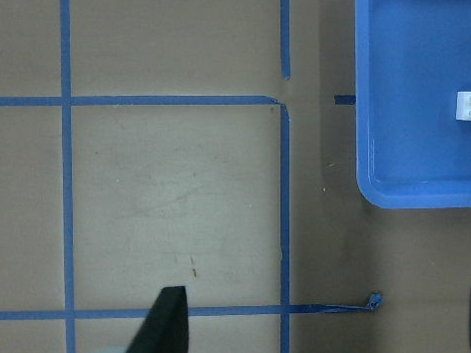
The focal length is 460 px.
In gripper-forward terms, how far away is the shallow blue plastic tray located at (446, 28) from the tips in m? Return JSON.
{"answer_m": 0.385}
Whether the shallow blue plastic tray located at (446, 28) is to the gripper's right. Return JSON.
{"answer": true}
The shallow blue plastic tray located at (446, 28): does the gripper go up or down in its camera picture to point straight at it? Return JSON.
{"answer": "up"}
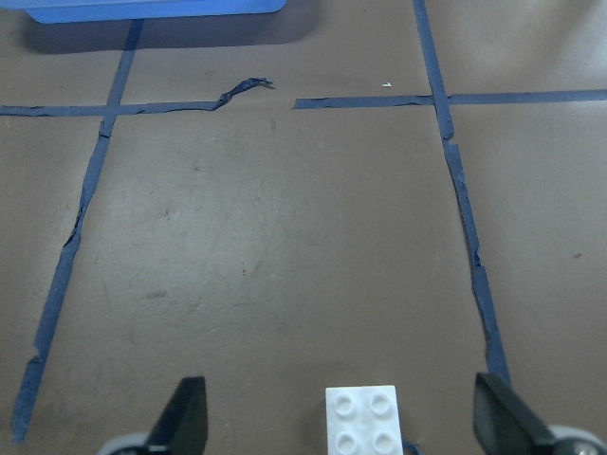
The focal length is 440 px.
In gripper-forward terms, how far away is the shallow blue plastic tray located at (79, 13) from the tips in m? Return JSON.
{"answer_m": 0.216}
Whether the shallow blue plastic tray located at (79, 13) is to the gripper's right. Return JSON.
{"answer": false}
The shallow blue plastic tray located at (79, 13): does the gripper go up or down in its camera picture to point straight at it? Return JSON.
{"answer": "up"}
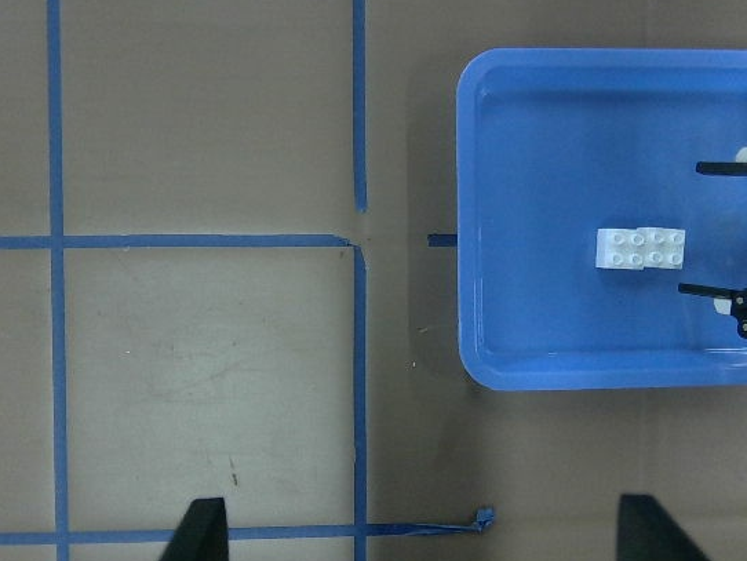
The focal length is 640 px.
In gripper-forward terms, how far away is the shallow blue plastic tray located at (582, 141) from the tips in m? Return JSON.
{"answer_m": 0.386}
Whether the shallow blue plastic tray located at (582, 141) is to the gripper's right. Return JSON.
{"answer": true}
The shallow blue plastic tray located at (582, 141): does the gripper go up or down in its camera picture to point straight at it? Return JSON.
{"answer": "up"}
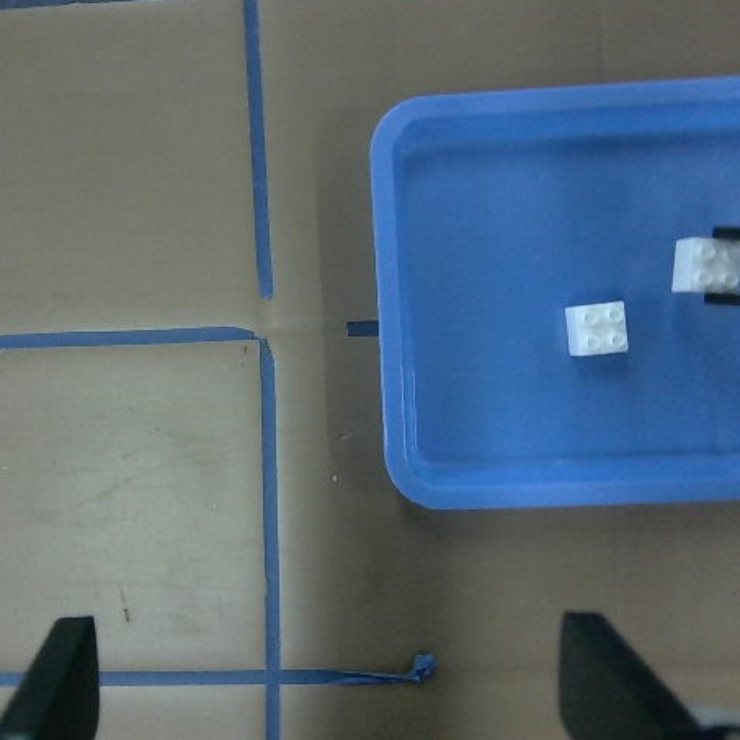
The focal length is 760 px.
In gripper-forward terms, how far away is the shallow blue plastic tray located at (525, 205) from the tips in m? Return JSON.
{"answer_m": 0.375}
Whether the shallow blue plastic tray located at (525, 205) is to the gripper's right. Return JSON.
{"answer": true}
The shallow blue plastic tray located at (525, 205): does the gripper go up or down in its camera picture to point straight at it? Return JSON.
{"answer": "up"}
